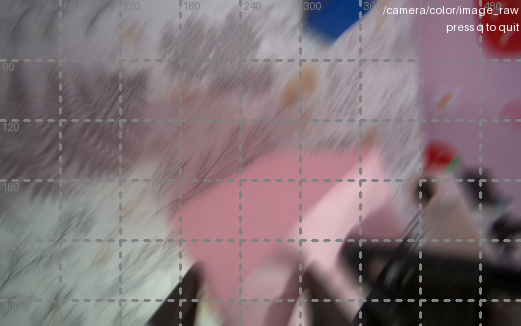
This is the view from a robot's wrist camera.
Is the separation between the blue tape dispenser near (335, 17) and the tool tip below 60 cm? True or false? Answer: True.
